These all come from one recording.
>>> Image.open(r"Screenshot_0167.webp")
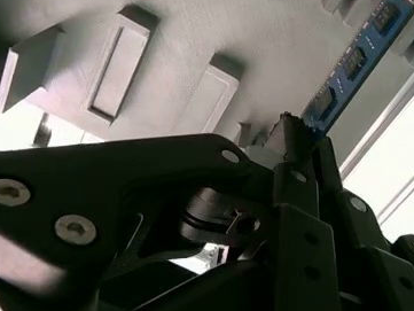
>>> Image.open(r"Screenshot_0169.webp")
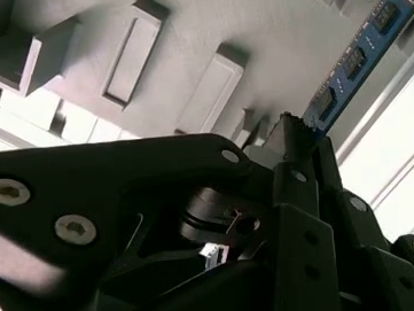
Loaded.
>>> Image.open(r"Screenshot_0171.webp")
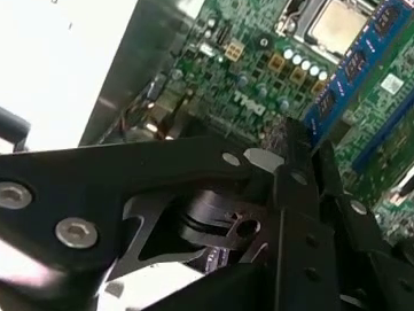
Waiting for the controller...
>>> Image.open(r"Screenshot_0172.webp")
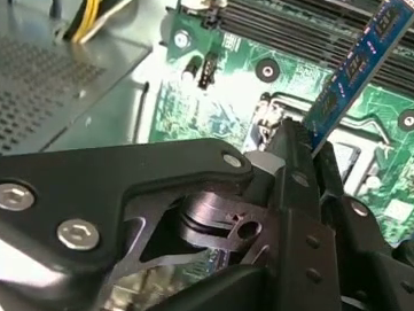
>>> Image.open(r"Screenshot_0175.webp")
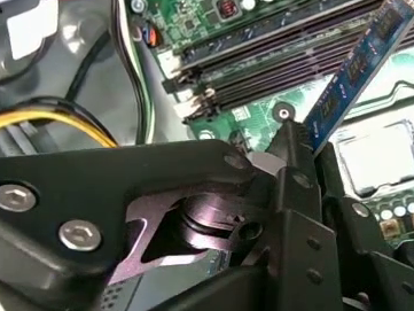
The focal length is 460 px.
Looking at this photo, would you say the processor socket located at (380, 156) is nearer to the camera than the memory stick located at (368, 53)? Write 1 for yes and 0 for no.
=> 0
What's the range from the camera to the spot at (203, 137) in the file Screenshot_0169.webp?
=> Approximately 12.3 cm
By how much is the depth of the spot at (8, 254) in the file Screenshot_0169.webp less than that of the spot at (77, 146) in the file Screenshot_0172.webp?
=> 10.4 cm
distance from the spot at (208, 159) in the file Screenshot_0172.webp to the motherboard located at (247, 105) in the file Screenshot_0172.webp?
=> Approximately 12.7 cm
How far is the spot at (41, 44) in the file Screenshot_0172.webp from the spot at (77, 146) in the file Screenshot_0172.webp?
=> Approximately 6.4 cm
